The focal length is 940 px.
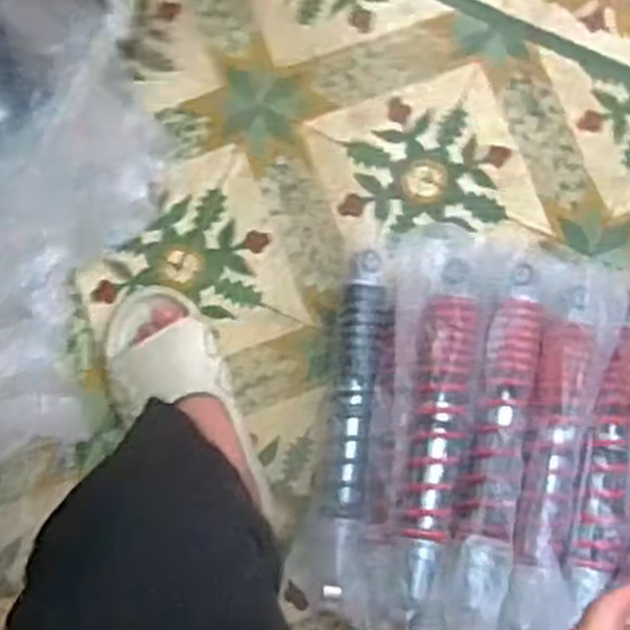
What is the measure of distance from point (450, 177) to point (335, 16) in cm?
22.1

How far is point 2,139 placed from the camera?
0.844 metres

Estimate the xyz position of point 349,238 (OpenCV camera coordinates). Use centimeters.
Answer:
(3.7, -8.1, 101.2)

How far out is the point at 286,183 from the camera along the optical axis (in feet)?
3.382

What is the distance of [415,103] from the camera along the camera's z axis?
1.047 meters

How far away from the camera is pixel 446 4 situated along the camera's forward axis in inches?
41.98

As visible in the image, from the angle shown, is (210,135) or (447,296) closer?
(447,296)

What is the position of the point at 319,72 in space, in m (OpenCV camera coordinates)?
(0.005, -0.266, 1.056)

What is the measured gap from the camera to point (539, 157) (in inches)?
41.31

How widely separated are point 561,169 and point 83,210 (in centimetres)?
51.5

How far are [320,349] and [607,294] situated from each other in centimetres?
29.1

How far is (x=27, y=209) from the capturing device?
2.848 feet

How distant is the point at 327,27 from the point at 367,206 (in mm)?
212

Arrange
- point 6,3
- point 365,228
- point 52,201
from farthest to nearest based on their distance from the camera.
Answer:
point 365,228 > point 52,201 > point 6,3

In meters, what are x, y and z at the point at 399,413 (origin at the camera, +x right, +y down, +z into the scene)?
(0.083, 0.098, 0.928)

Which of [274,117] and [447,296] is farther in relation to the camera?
[274,117]

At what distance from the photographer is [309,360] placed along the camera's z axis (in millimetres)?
984

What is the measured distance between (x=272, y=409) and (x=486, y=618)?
301mm

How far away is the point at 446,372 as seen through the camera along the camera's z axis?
903 millimetres

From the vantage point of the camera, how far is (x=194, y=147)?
1.033m

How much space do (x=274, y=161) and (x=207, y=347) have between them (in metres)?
0.217

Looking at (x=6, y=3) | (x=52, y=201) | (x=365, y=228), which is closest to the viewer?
(x=6, y=3)

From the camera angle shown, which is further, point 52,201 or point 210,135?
point 210,135
